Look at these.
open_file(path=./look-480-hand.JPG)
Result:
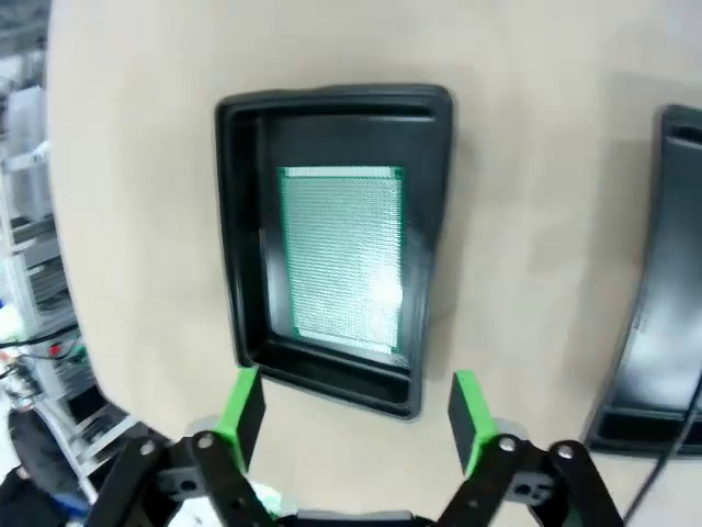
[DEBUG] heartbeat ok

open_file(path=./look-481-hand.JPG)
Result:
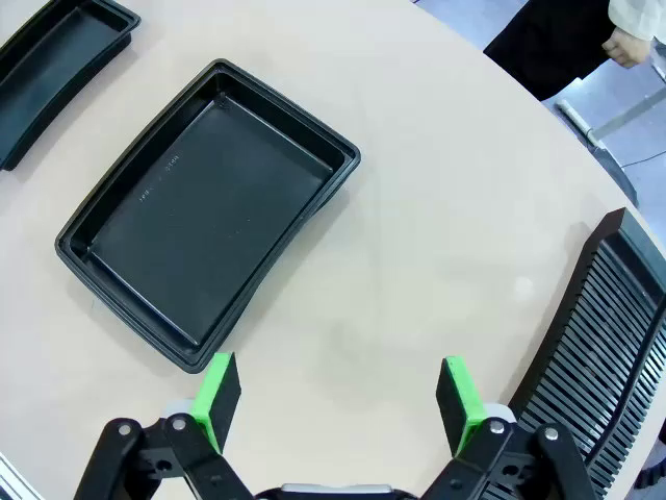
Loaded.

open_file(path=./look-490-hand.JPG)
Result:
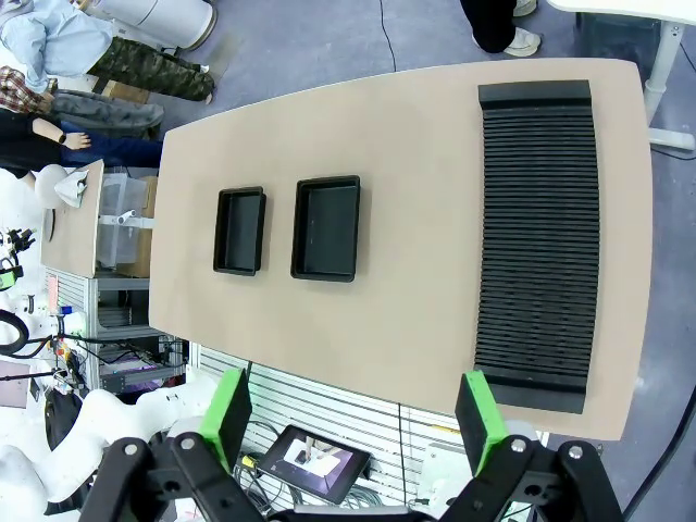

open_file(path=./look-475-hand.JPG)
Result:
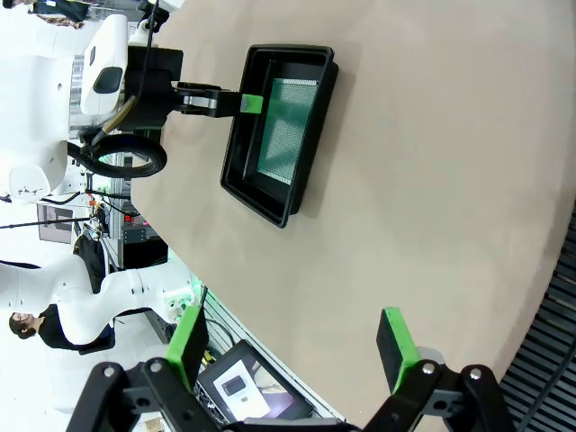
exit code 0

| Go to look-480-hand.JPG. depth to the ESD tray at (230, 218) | 23.5 cm |
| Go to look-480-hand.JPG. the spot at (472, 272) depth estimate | 21.3 cm |
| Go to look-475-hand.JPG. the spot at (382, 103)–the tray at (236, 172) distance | 20.4 cm |
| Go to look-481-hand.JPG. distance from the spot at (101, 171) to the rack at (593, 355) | 44.8 cm |
